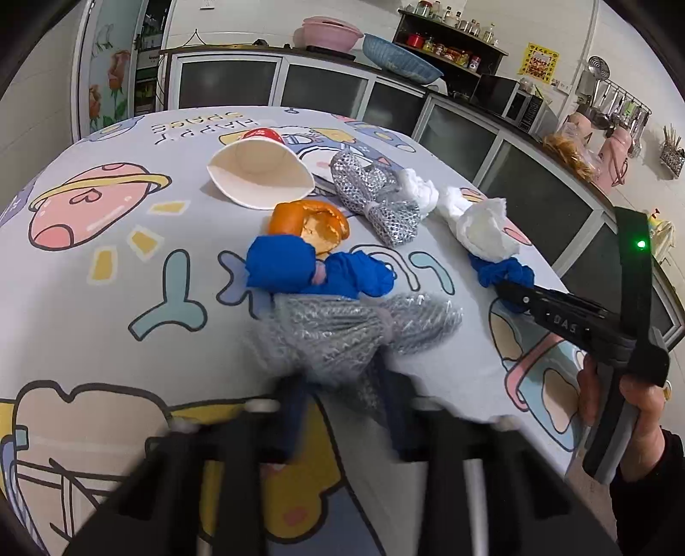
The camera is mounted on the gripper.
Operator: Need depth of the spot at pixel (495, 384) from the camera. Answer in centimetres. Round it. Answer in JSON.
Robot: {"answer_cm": 15}
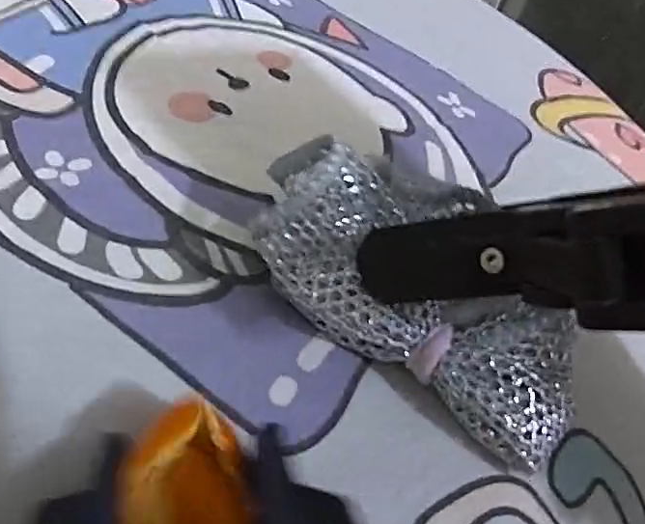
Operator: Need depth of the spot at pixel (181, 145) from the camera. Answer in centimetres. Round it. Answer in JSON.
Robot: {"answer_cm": 20}
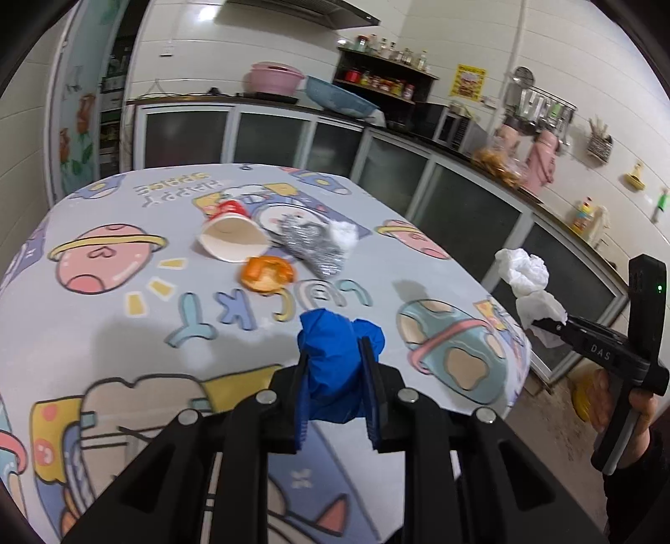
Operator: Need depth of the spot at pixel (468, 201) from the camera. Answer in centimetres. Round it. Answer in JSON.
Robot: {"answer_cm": 110}
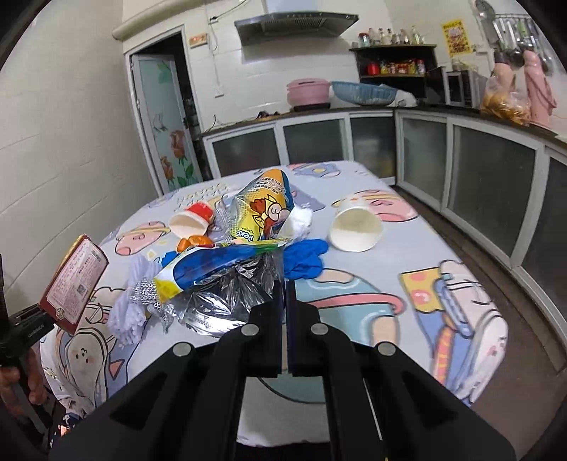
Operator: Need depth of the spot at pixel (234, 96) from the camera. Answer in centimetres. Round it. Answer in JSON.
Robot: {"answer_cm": 165}
